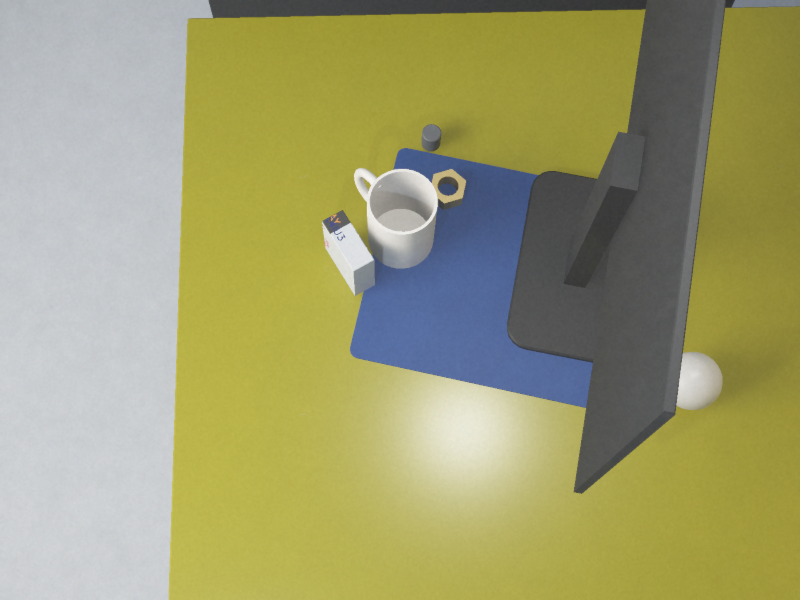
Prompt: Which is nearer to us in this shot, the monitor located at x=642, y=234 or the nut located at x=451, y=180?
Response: monitor

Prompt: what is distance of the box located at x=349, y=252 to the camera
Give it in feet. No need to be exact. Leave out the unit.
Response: 4

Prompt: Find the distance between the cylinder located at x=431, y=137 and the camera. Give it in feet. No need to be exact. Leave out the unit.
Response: 4

